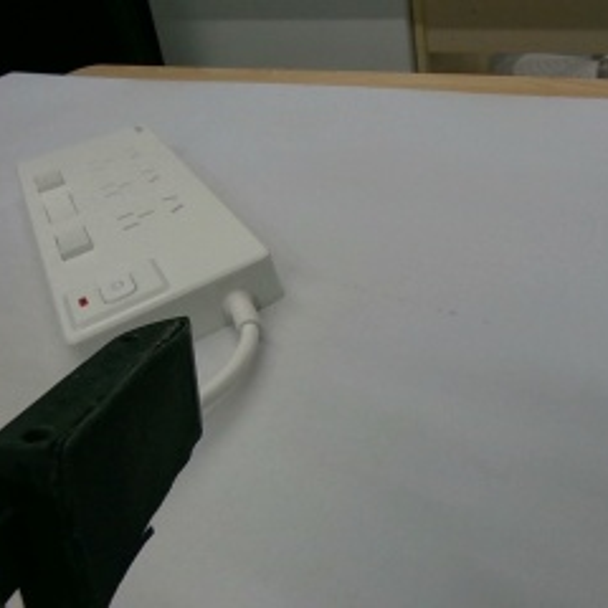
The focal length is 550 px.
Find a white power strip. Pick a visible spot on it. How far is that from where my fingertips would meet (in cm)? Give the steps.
Where the fingertips would meet: pixel (429, 346), depth ≈ 11.2 cm
White power strip: pixel (150, 252), depth ≈ 24.3 cm
Ahead = object depth − fingertip depth = 24.3 − 11.2 = 13.1 cm
Right of the fingertips ≈ -11.3 cm
Down from the fingertips ≈ -3.2 cm
Total distance = √(ahead² + right² + down²) = √(13.1² + (-11.3)² + (-3.2)²) = 17.6 cm
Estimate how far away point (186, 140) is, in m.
0.41
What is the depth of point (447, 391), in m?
0.20
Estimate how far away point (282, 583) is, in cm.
15.0
